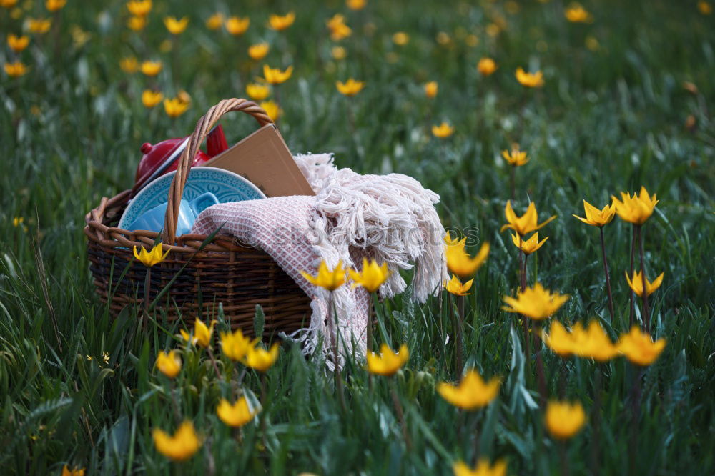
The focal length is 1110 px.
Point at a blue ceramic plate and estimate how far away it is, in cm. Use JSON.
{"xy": [191, 191], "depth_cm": 191.3}
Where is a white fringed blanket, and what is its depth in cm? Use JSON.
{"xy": [342, 237], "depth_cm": 169.2}
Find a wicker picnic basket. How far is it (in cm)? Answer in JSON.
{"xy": [200, 266], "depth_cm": 167.5}
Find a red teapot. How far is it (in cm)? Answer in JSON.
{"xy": [171, 154], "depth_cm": 190.5}
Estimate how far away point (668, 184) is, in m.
2.33
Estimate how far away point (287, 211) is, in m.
1.70
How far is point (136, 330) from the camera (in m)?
1.68
